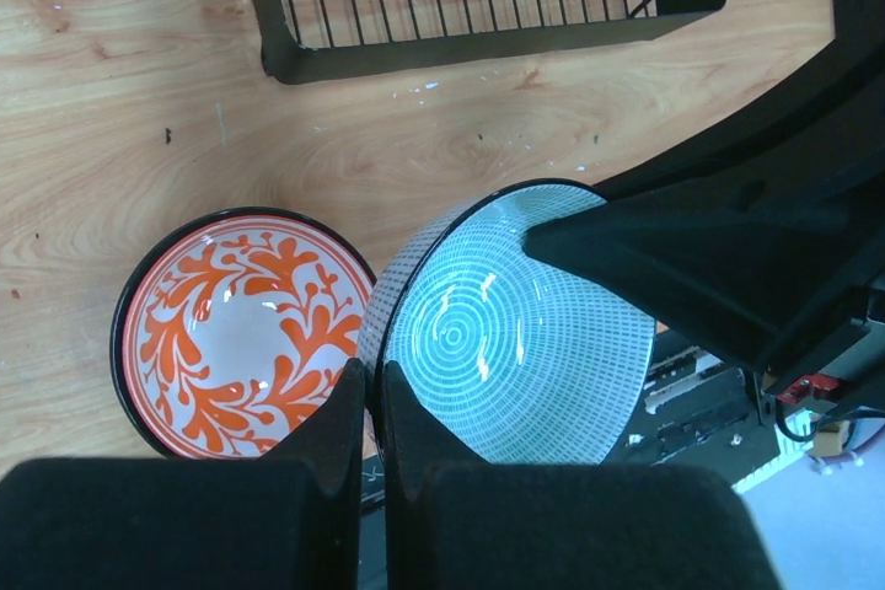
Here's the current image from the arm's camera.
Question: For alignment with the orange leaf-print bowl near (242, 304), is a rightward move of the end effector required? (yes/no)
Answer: No.

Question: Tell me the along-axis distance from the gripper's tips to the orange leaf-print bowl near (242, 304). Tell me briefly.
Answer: Roughly 0.090 metres ahead of the tips.

